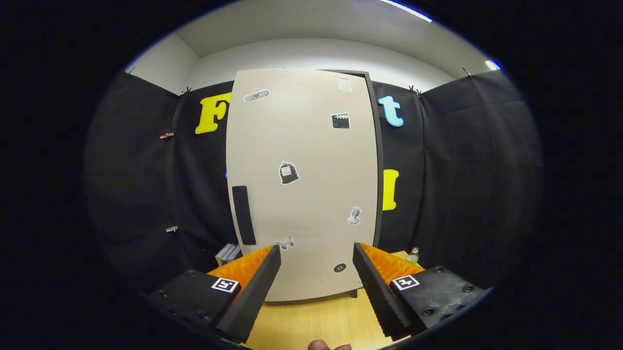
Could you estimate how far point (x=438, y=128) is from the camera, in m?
0.676 m or so.

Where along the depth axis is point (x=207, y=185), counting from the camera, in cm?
About 67.1 cm.

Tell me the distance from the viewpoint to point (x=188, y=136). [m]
0.640 m from the camera.

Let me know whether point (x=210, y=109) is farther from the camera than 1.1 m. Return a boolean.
False

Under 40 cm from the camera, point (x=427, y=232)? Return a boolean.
False

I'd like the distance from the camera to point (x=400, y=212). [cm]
About 80.9 cm from the camera.

